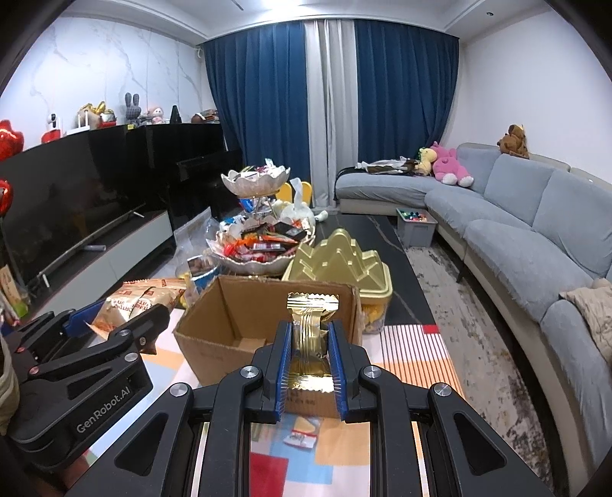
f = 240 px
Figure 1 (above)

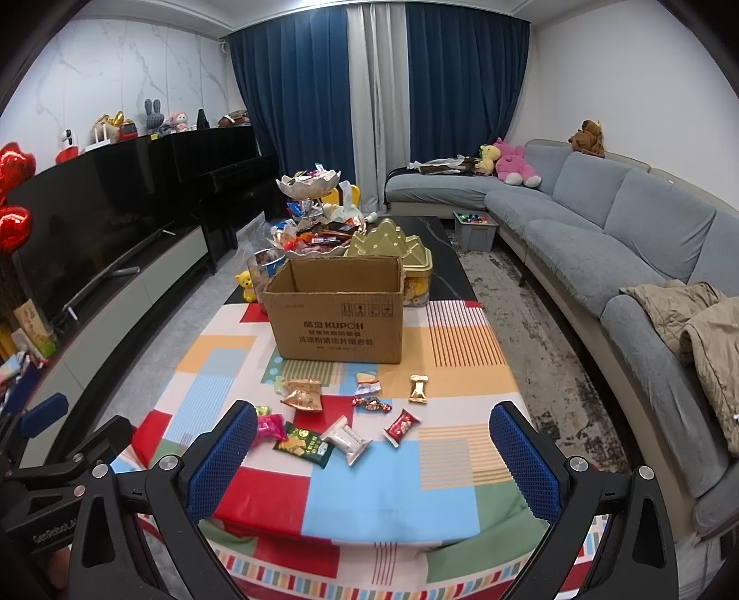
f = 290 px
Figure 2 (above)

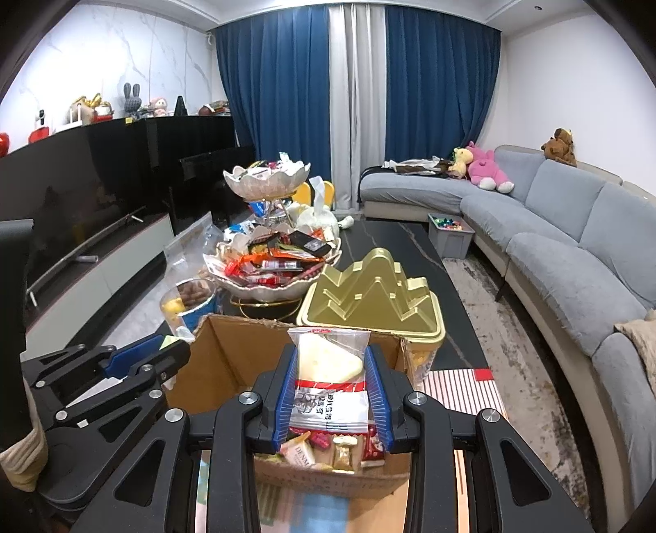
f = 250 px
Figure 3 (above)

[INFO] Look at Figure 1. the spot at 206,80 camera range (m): 2.09
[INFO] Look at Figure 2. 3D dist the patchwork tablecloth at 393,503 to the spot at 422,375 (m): 0.24
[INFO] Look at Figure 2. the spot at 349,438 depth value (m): 0.37
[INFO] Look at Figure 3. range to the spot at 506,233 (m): 1.01
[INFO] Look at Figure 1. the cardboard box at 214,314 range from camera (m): 0.37
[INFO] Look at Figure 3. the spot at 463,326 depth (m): 0.47
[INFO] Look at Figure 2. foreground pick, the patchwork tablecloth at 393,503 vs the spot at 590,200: patchwork tablecloth at 393,503
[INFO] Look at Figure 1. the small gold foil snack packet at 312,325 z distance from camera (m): 0.12
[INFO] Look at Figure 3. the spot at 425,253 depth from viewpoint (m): 0.74
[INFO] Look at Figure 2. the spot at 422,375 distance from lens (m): 0.49
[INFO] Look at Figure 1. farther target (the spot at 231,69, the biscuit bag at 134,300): spot at 231,69
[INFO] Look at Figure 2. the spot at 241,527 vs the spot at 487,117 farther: spot at 487,117
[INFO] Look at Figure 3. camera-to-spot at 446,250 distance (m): 1.52
